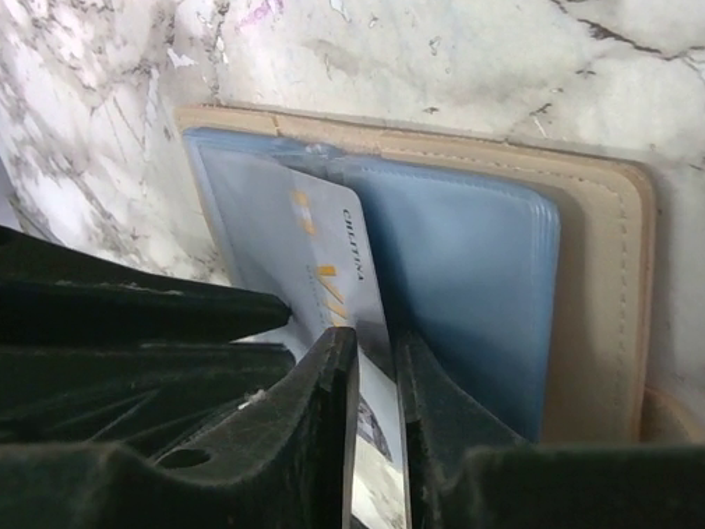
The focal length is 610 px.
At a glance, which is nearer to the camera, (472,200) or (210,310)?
(472,200)

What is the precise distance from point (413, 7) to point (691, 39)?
2.02 inches

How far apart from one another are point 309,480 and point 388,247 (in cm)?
6.7

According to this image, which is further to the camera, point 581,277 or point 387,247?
point 387,247

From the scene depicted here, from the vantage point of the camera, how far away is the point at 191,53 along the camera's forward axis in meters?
0.188

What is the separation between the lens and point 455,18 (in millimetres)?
102

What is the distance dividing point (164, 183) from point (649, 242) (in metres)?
0.212

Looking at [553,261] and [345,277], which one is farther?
[345,277]

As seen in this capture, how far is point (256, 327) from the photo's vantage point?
18.3 centimetres

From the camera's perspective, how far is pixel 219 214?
0.196m

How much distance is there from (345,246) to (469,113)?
0.156ft

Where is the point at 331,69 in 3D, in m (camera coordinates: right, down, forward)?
(-0.004, -0.044, 0.136)

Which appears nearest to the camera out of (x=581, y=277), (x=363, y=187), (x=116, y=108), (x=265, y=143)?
(x=581, y=277)

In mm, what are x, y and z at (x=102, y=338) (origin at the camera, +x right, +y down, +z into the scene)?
(-69, 21, 173)

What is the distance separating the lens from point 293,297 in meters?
0.178

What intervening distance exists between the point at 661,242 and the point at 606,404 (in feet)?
0.108

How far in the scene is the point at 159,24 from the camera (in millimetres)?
197

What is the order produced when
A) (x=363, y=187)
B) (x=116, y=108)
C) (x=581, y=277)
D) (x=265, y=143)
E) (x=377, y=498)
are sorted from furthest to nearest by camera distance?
1. (x=116, y=108)
2. (x=377, y=498)
3. (x=265, y=143)
4. (x=363, y=187)
5. (x=581, y=277)

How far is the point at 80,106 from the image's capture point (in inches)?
12.29

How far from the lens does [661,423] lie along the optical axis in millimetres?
100

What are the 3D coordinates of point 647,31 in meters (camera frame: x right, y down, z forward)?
(0.039, -0.031, 0.078)

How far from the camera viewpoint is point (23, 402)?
0.457 feet

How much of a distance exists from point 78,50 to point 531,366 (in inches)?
9.91
